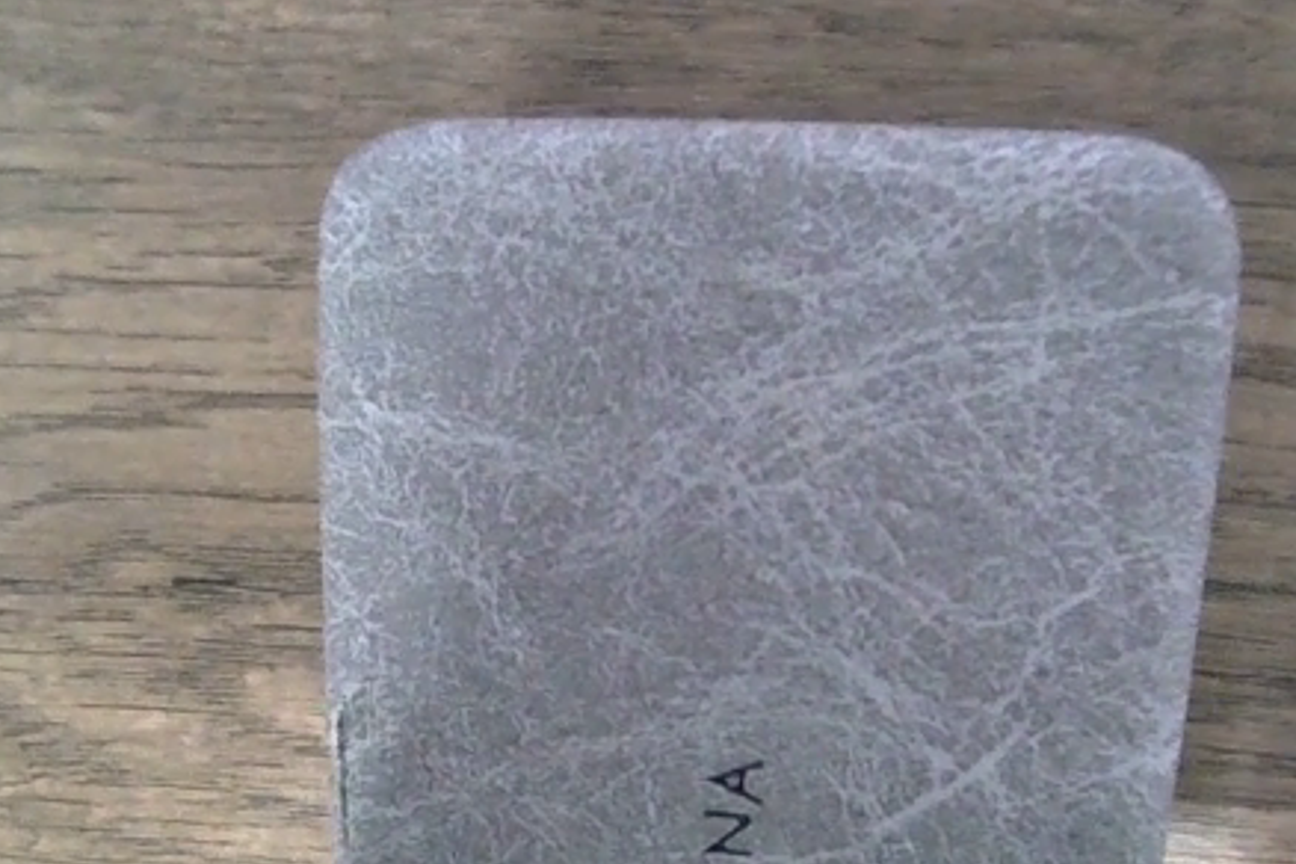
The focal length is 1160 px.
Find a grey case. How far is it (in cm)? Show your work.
Pixel: (770, 457)
Opposite edges: (335, 717), (1182, 717)
Size in pixels = 1182 - 335 = 847 px
Physical size ≈ 6.3 cm
Distance = focal length * physical size / size in pixels = 1160 * 6.3 / 847 = 8.6 cm
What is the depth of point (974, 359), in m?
0.08
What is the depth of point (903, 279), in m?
0.08
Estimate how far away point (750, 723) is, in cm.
8.5
